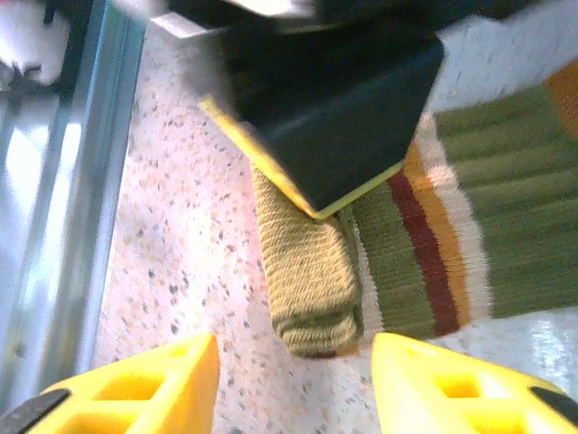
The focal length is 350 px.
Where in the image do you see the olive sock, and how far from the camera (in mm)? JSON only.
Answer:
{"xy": [312, 271], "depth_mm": 121}

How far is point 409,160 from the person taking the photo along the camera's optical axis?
154mm

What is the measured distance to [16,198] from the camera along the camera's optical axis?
17.5cm

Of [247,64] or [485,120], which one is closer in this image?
[247,64]

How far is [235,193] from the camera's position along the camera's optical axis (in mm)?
163

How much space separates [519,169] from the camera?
0.15 meters

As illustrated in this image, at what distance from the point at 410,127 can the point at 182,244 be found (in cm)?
10.7

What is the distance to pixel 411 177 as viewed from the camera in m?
0.15

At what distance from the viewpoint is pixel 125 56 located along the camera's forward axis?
19.2cm

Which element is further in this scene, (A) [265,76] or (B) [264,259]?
(B) [264,259]

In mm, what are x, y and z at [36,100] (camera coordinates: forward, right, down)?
(190, -138, -65)

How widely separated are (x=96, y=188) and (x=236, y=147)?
0.236 ft

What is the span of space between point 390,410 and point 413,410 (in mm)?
16

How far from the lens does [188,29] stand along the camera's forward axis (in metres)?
0.07

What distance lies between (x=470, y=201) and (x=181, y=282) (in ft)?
0.42

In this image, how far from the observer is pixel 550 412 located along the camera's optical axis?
0.06 m

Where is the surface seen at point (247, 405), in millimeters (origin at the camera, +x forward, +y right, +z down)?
(138, -17, 73)

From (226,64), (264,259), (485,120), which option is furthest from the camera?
(485,120)
